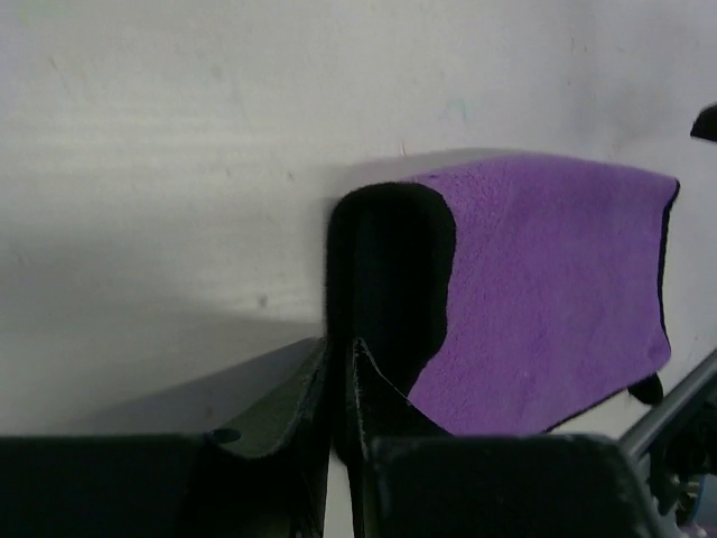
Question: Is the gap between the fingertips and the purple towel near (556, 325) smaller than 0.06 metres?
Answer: no

